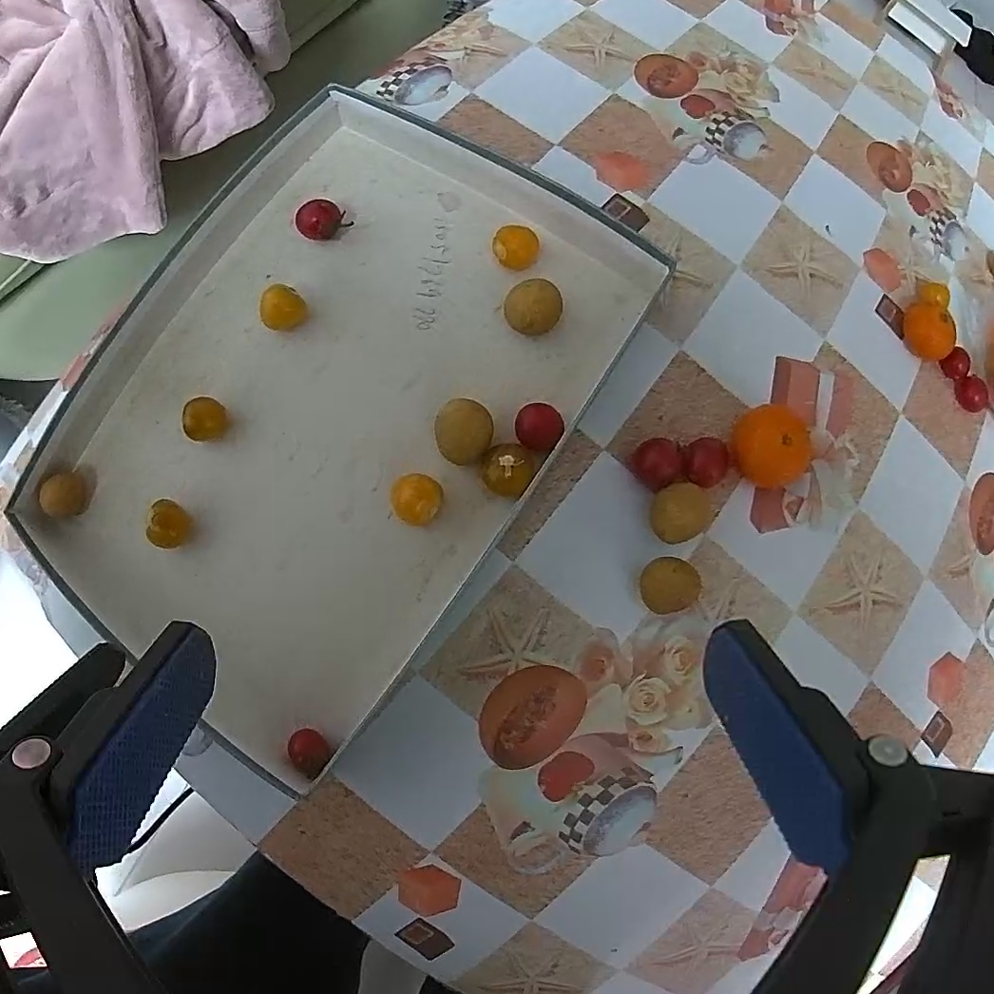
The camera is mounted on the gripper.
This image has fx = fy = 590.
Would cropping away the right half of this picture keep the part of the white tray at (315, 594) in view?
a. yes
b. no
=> a
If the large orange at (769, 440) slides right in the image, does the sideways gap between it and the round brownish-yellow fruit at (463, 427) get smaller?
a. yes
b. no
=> b
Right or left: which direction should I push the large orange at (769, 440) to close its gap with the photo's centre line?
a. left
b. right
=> a
